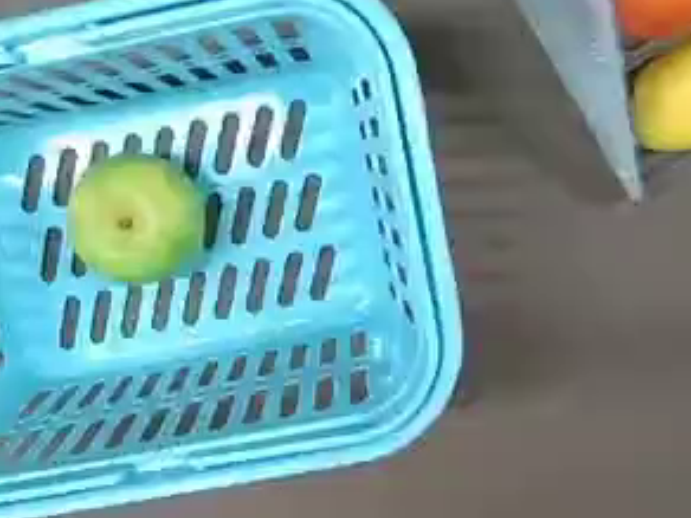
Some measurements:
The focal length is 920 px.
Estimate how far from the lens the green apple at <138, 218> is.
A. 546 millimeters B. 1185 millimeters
A
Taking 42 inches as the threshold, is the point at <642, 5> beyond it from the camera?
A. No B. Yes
A
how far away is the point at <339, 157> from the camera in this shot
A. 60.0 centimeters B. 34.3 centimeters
A
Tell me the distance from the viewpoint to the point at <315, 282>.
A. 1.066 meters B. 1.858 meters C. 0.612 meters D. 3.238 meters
C
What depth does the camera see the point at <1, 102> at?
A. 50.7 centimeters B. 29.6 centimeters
A
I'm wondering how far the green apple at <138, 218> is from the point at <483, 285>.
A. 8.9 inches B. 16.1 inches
A
